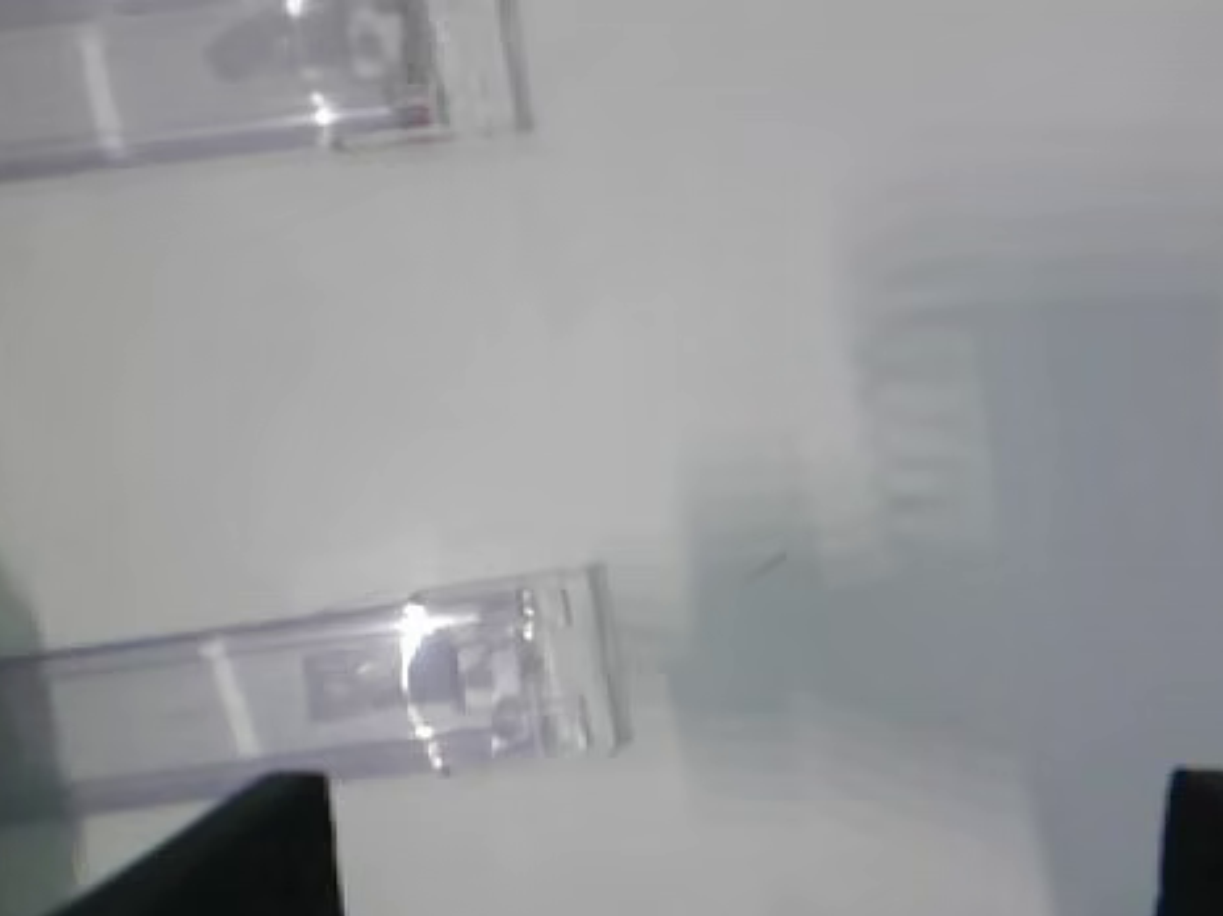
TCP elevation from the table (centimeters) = 14
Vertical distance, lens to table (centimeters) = 26
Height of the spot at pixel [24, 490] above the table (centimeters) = 0
